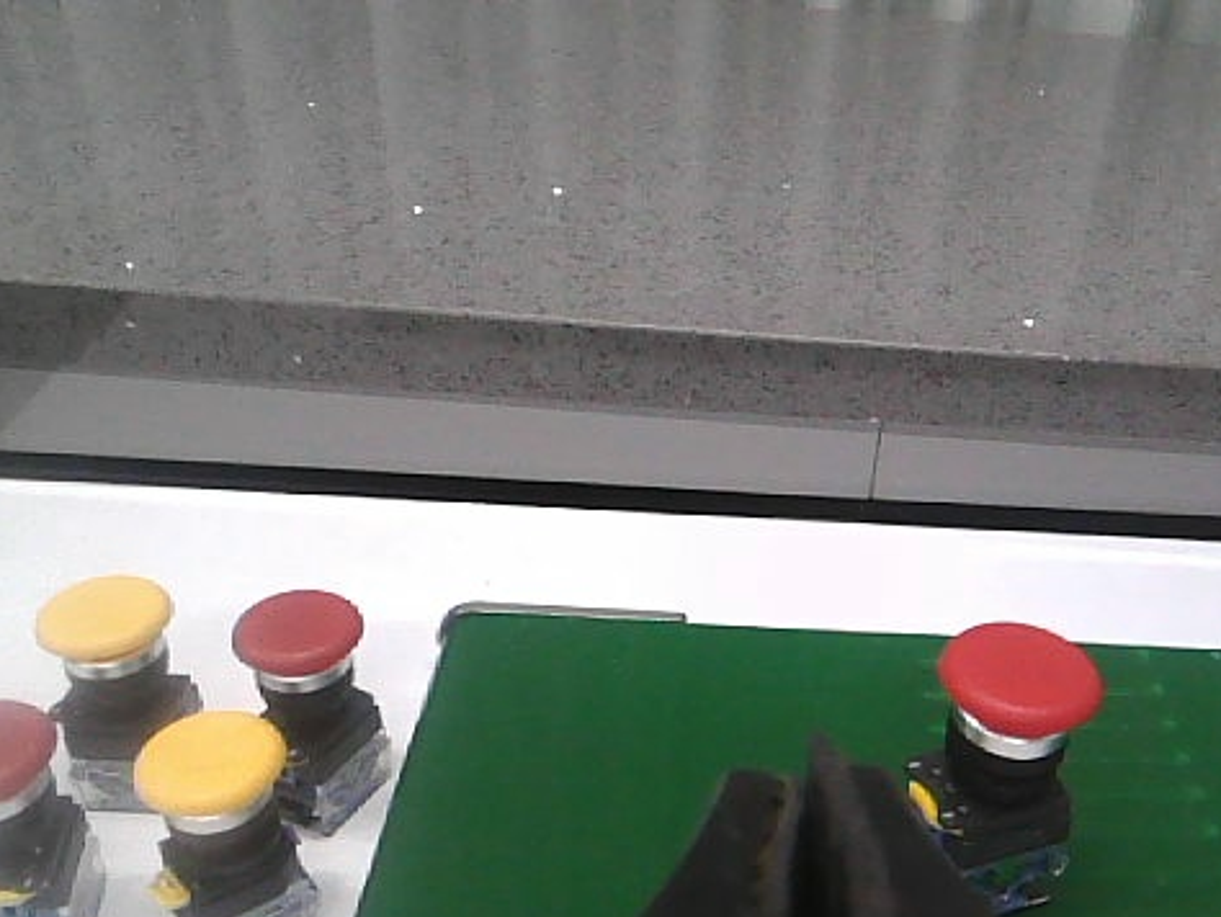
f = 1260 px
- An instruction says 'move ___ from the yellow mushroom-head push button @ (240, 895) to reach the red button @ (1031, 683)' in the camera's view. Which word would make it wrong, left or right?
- Left
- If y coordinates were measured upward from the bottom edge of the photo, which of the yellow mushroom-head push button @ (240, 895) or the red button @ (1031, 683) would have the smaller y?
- The yellow mushroom-head push button
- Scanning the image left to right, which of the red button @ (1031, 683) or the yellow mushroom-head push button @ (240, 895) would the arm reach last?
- The red button
